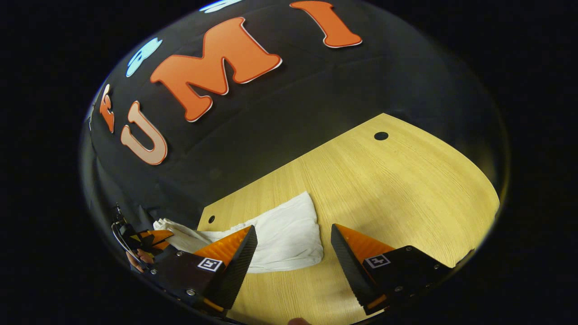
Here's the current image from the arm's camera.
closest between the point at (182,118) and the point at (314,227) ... point at (314,227)
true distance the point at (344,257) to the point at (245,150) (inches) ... 20.4
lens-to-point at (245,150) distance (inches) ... 21.1
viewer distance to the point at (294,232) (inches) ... 12.2
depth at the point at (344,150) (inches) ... 19.9
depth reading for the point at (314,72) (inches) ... 14.5
